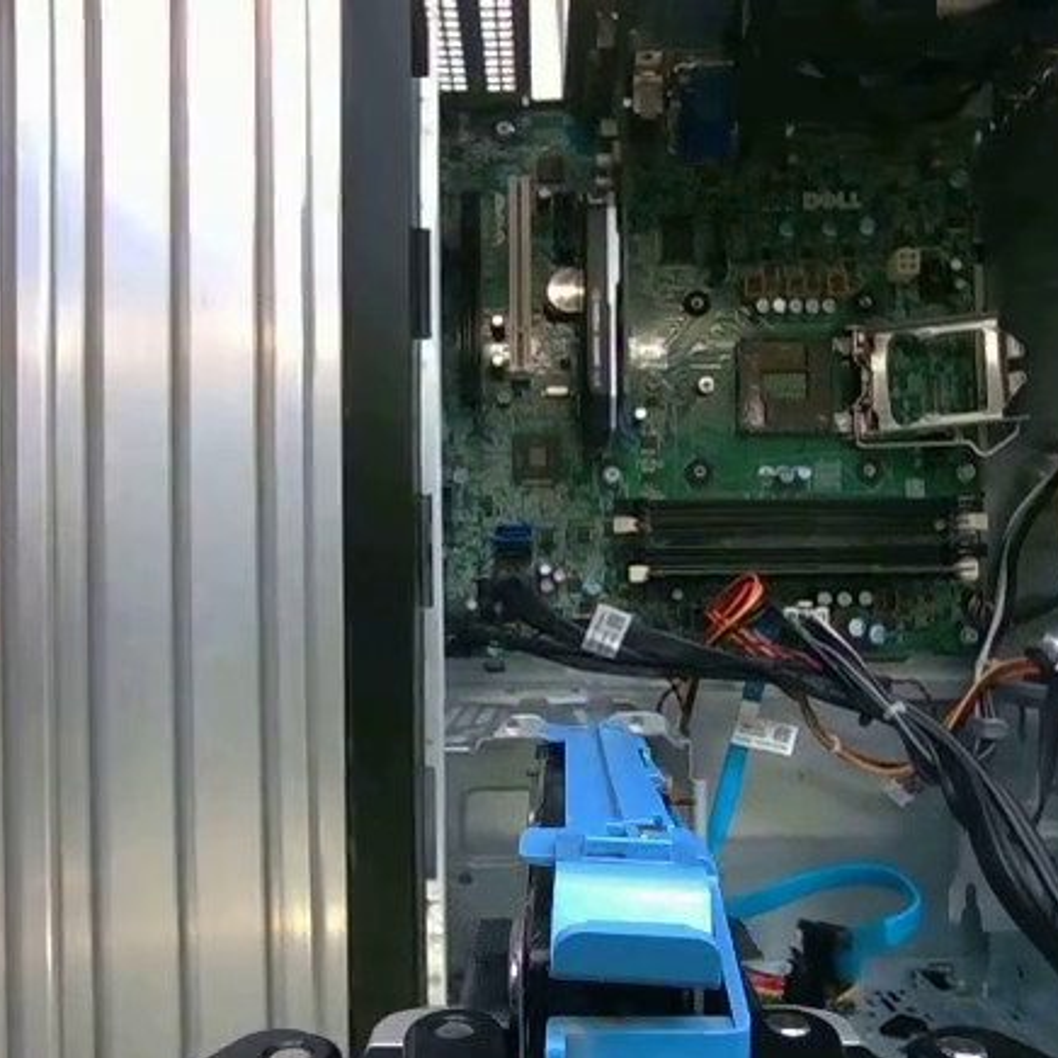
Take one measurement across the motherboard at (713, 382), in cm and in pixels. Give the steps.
Real size ≈ 21.5 cm
Edge pixels: (713, 71), (713, 590)
Size in the image = 590 - 71 = 519 px
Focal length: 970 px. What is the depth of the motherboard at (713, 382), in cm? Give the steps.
Distance from the camera = focal length · real size / size in the image = 970 · 21.5 / 519 = 40.2 cm
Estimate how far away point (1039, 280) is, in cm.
38.5
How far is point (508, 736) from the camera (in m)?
0.281
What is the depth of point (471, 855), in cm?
43.2
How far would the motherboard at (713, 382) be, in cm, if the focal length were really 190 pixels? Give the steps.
Distance from the camera = focal length · real size / size in the image = 190 · 21.5 / 519 = 7.9 cm
